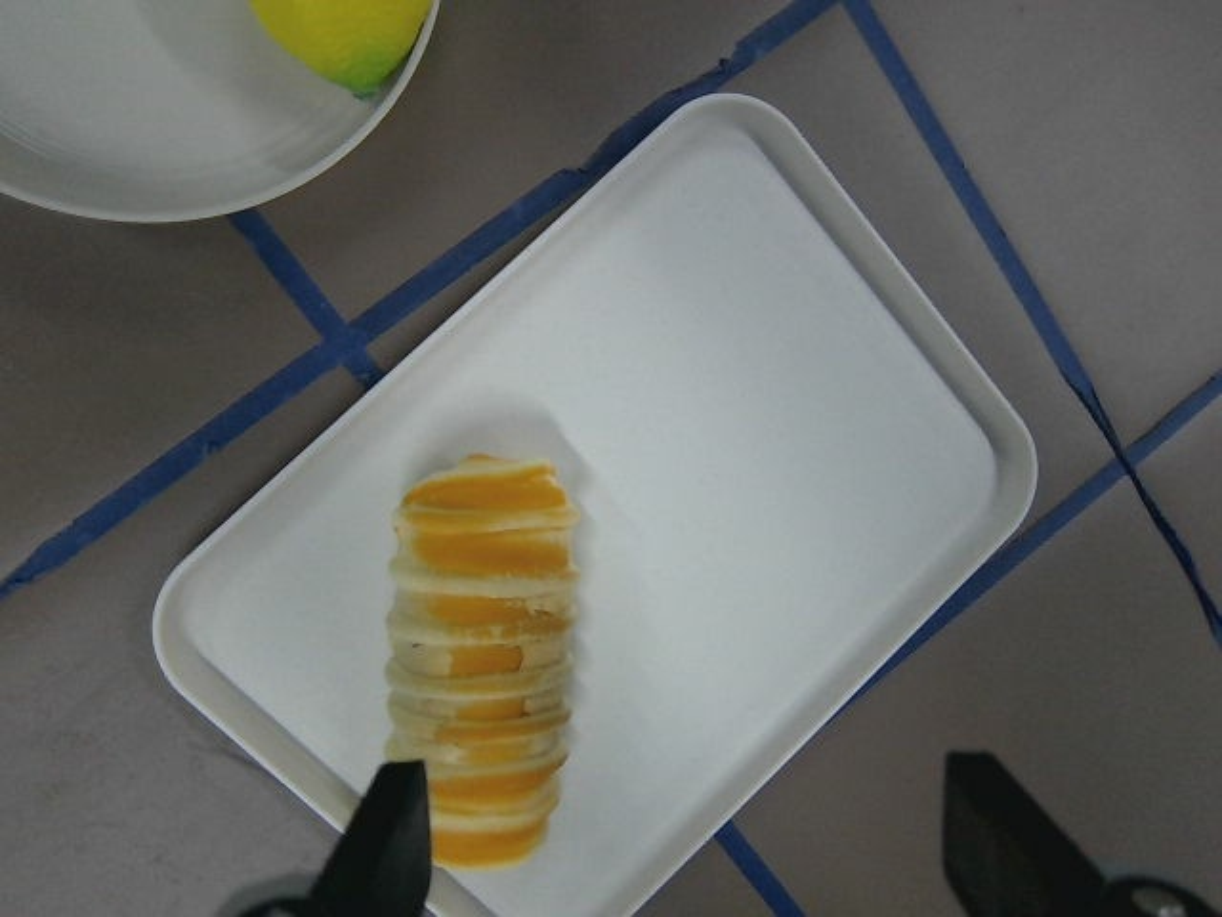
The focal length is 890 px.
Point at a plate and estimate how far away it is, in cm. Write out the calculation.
Location: (791, 463)
Endpoints: (426, 342), (797, 750)
Apparent size = √((797 − 426)² + (750 − 342)²) = 551 px
Actual size ≈ 22.2 cm
Depth = focal length × actual size ÷ apparent size = 890 × 22.2 ÷ 551 = 35.9 cm
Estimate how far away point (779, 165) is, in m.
0.34
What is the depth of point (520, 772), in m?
0.31
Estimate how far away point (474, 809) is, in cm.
30.3
